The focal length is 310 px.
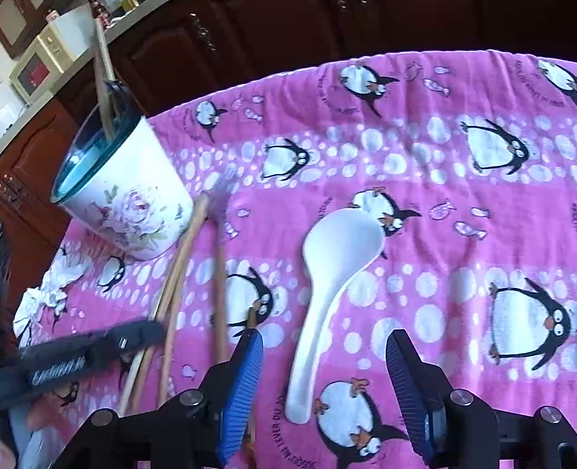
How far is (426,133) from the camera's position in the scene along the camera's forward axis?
0.770 ft

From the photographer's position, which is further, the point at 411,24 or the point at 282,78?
the point at 411,24

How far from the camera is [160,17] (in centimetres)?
72.4

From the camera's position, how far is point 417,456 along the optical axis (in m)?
0.11

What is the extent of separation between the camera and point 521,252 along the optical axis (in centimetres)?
15.2

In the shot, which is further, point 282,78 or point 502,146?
point 282,78

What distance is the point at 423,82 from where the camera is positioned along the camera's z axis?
23.6cm

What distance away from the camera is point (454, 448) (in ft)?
0.18

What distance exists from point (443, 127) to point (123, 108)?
0.29 m

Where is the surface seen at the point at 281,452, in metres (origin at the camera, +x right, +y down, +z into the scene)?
(-0.007, 0.118, 0.140)

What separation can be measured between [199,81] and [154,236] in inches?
32.64

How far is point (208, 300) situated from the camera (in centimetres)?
23.0

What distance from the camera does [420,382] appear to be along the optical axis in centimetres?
7.7

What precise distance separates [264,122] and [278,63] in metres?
0.64

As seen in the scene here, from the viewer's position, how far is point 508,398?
0.11 m

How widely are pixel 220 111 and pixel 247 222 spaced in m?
0.16

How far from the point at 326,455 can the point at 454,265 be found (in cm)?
13.1

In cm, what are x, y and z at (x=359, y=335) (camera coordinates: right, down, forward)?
(4.0, 5.7, 16.7)

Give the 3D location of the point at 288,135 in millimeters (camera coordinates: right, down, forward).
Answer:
(-1, -100, 306)

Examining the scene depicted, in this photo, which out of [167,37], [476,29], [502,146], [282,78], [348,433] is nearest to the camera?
[348,433]

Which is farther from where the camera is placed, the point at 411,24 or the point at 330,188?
the point at 411,24

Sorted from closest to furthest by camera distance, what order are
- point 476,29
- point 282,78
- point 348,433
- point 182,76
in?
point 348,433, point 282,78, point 476,29, point 182,76

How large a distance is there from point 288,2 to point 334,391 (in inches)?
34.39
